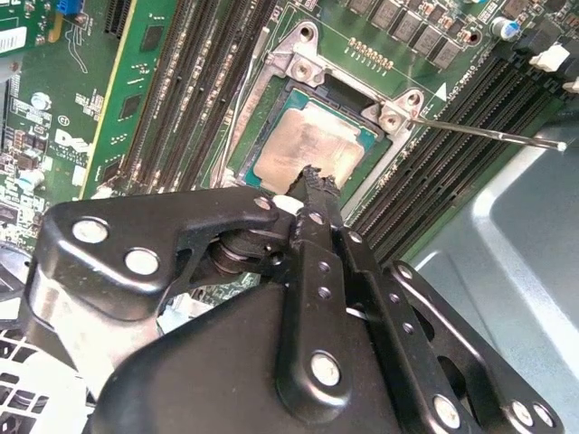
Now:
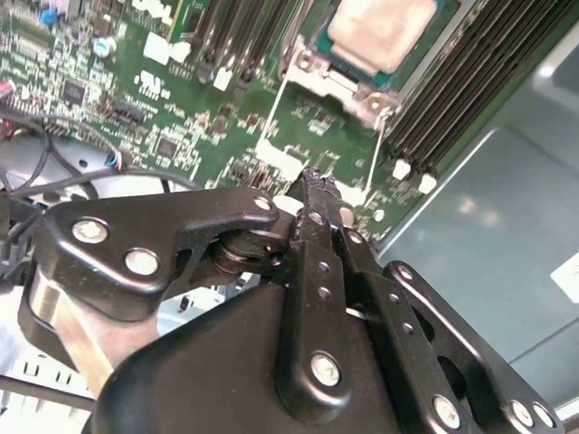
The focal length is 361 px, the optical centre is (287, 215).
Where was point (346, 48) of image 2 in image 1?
[274, 184]
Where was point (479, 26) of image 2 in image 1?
[412, 163]
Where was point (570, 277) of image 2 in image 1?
out of view
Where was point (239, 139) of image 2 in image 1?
hidden
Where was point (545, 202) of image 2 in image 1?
hidden
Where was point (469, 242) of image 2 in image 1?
hidden
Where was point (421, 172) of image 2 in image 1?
hidden
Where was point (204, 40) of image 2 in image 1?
[131, 172]
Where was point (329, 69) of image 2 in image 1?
hidden
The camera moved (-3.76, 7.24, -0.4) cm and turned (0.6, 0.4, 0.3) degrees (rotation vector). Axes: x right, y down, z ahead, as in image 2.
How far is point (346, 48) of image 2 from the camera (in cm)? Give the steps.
Same point in image 1: (274, 184)
Lens distortion: small
With the camera's turn undone = (274, 184) rotated by (-0.6, -0.4, -0.3) degrees = (271, 188)
Disparity in y = 188 − 48 = 140 px
Pixels from centre = 188 − 215 = -27 px
Depth = (focal length × move down − pixels from centre × move ahead) / disparity = (361 × 7.24 − (-27) × (-0.4)) / 140 = (2613.64 − 10.8) / 140 = 2602.84 / 140 = 18.6 cm
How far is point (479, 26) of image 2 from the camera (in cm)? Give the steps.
Same point in image 1: (412, 163)
Lens distortion: small
With the camera's turn undone = (412, 163) rotated by (-0.6, -0.4, -0.3) degrees = (409, 166)
Disparity in y = 166 − 26 = 140 px
Pixels from centre = 166 − 215 = -49 px
Depth = (focal length × move down − pixels from centre × move ahead) / disparity = (361 × 7.24 − (-49) × (-0.4)) / 140 = (2613.64 − 19.6) / 140 = 2594.04 / 140 = 18.5 cm
